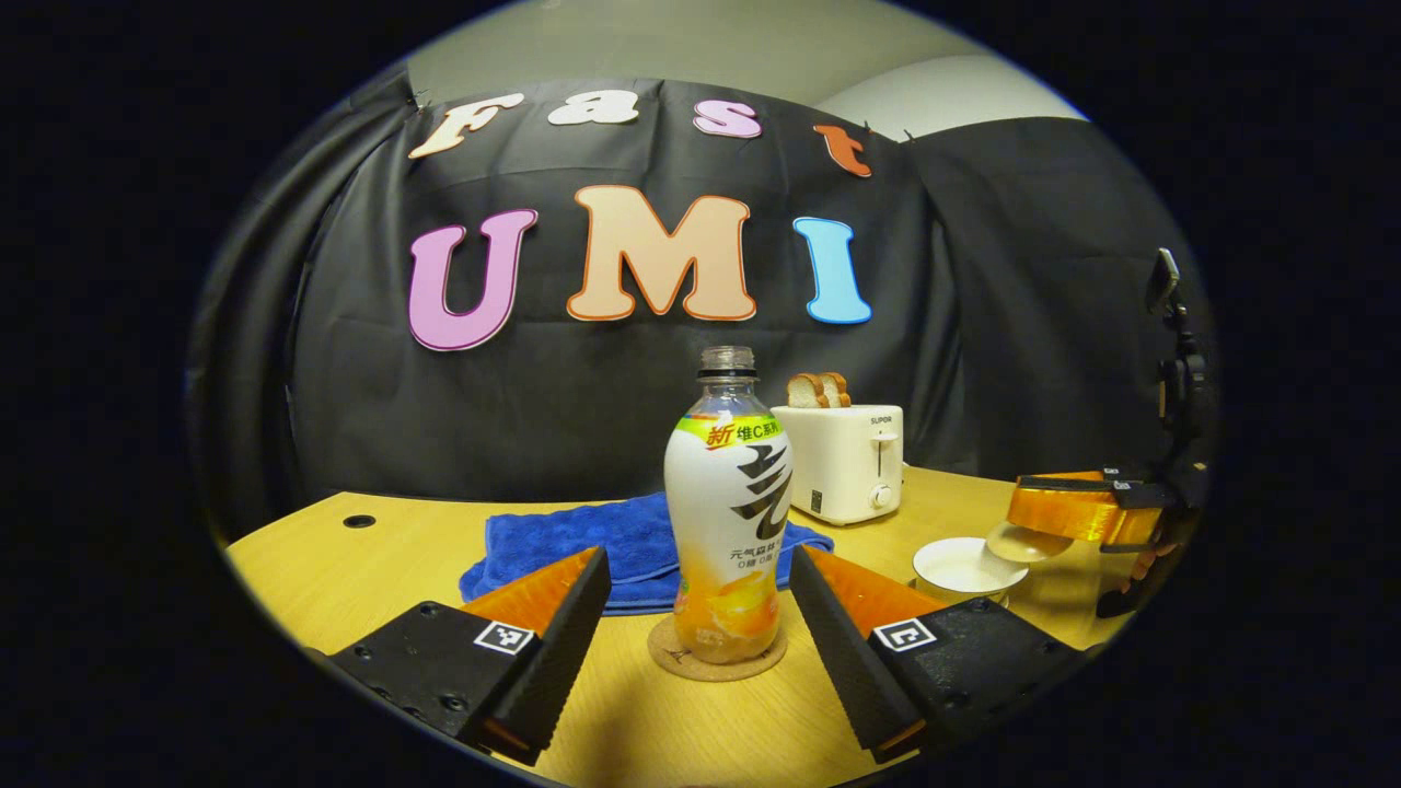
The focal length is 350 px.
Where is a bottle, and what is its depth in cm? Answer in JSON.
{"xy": [727, 472], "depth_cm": 14.2}
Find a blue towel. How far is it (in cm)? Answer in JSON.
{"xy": [532, 540], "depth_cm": 28.7}
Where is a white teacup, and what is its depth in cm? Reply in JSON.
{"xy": [960, 572], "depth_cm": 19.0}
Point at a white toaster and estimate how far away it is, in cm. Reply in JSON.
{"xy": [848, 439], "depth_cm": 38.1}
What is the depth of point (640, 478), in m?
0.632
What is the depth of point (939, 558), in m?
0.202
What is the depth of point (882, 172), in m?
0.856
